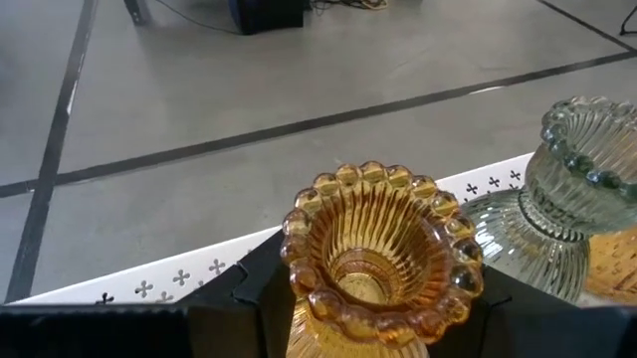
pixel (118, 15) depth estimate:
92.7 inches.
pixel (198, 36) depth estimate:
86.4 inches.
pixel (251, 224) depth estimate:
50.9 inches.
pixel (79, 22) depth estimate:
89.6 inches.
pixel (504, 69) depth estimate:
80.0 inches.
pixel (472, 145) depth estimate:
62.7 inches.
